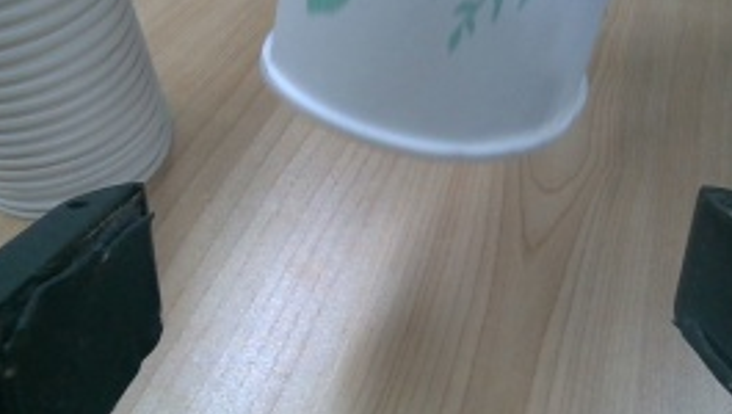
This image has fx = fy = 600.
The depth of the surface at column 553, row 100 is 11.3 centimetres.
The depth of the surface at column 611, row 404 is 16.8 centimetres.
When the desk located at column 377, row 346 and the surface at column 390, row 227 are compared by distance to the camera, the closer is the desk located at column 377, row 346.
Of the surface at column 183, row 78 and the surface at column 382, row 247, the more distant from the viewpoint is the surface at column 183, row 78.
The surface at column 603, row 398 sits 16.9 centimetres from the camera.
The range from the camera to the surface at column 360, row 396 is 16.9 centimetres.
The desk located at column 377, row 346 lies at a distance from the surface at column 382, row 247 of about 3.7 centimetres.
